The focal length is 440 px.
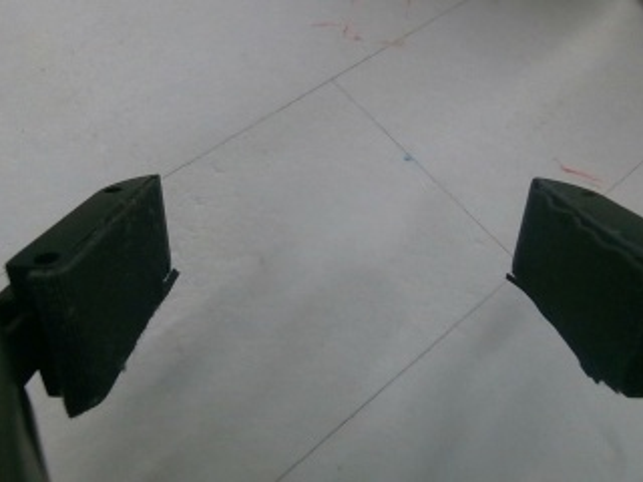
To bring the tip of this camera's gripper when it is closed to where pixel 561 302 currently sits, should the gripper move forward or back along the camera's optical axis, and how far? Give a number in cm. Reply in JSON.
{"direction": "back", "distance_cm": 2.2}

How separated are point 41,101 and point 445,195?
0.143m

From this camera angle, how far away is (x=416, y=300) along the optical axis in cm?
12.6

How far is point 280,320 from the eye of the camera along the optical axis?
0.122m

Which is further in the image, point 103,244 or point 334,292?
point 334,292

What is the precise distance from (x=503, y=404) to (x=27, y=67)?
0.194 metres

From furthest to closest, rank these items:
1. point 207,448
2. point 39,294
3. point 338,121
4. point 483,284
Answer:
point 338,121, point 483,284, point 207,448, point 39,294

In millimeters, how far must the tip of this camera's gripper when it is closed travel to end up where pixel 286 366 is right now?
41

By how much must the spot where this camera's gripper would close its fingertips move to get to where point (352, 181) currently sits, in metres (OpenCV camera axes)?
(0.007, -0.015, 0.034)

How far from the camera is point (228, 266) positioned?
0.420 ft

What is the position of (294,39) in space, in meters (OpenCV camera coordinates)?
(-0.010, -0.078, 0.167)

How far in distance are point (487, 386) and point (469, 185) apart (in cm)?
6.3

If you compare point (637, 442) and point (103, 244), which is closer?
point (103, 244)

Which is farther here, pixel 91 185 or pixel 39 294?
pixel 91 185

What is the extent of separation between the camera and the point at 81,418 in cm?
10.9

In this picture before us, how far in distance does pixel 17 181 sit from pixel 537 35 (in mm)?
196

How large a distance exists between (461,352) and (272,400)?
0.053 metres

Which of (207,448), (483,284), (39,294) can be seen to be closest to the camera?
(39,294)

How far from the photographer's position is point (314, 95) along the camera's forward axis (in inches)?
6.16

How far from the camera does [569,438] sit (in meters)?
0.112

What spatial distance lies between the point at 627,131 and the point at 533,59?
43 millimetres

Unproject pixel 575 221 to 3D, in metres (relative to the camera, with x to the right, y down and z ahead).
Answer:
(0.046, -0.003, 0.080)

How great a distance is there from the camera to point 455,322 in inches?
4.87

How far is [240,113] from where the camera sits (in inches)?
5.97

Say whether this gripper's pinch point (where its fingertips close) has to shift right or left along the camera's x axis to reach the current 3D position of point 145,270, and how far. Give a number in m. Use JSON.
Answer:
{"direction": "left", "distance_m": 0.038}

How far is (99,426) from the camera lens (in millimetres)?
108

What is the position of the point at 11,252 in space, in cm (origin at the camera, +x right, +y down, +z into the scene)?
(-9.2, 0.3, 12.6)
